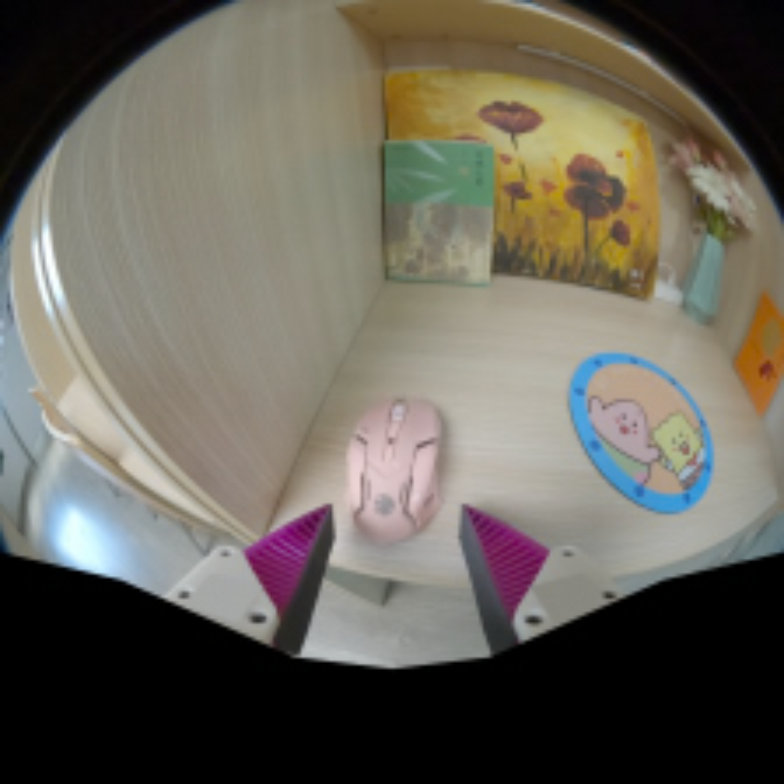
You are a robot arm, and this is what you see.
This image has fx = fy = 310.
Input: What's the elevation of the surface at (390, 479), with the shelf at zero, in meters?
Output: Its height is 0.038 meters.
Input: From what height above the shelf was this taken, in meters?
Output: The camera is at 0.212 meters.
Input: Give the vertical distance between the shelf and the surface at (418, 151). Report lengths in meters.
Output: Its height is 0.213 meters.
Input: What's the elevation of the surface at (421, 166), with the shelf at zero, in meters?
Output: Its height is 0.187 meters.
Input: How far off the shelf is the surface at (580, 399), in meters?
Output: Its height is 0.000 meters.
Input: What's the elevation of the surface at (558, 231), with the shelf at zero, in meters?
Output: It's 0.092 meters up.
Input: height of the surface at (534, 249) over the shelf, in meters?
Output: Its height is 0.054 meters.
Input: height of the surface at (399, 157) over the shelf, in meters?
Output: It's 0.204 meters up.
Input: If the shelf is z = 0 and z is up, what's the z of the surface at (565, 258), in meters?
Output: Its height is 0.047 meters.
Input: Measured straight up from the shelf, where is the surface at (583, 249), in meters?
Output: It's 0.069 meters up.
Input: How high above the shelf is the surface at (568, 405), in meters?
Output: It's 0.000 meters up.
